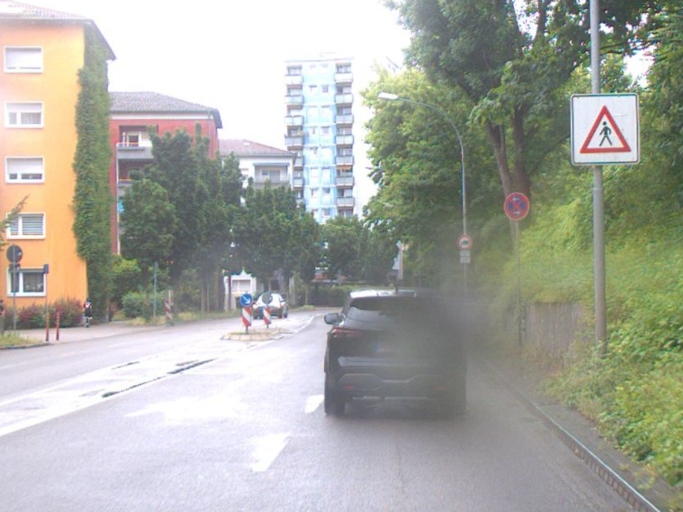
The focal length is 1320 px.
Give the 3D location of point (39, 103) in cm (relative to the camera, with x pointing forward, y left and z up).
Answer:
(7022, 1581, 759)

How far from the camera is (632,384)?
1326 cm

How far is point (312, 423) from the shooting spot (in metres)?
15.6

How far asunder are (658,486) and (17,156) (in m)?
64.3

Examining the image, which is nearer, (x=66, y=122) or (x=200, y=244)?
(x=66, y=122)

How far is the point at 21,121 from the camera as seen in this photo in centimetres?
7024

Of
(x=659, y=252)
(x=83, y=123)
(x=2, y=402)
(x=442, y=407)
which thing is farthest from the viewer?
(x=83, y=123)

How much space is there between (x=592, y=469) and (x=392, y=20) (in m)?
41.9

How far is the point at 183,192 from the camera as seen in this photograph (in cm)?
7902

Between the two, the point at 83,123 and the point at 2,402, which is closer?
the point at 2,402

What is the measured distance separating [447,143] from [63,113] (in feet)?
69.2

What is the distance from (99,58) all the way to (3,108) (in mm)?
5782

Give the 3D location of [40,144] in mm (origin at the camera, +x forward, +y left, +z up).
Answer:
(70007, 15737, 5552)

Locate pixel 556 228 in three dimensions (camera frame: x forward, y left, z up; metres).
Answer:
(31.49, -5.16, 0.63)

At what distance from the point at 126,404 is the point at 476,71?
107ft

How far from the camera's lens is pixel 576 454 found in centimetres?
1247

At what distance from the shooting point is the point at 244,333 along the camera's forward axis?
4356 centimetres

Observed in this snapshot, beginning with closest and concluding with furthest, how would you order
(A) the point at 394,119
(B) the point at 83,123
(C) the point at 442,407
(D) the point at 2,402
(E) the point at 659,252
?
(C) the point at 442,407 < (E) the point at 659,252 < (D) the point at 2,402 < (B) the point at 83,123 < (A) the point at 394,119

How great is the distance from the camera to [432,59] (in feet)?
166

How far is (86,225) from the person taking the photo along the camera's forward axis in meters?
69.8

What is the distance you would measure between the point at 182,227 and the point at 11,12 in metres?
15.6

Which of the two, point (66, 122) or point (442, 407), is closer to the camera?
point (442, 407)

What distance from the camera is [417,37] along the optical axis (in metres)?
50.9
